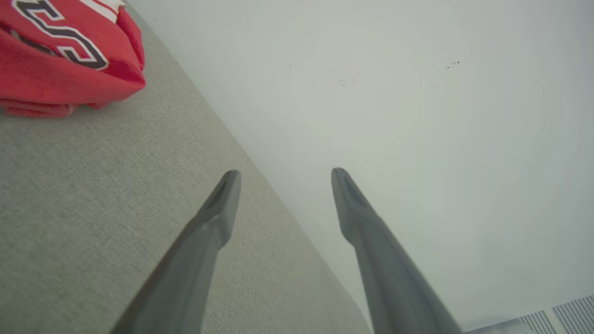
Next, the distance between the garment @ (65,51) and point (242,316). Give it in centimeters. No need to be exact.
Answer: ~29 centimeters
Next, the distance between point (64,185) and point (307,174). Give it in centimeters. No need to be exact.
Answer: ~57 centimeters
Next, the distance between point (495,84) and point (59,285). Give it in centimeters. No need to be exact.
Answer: ~86 centimeters
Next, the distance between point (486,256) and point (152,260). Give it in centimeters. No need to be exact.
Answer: ~109 centimeters
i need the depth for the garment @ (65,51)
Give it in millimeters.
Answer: It's 157 millimeters away.
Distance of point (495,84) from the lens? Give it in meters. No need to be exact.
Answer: It's roughly 0.58 meters from the lens.
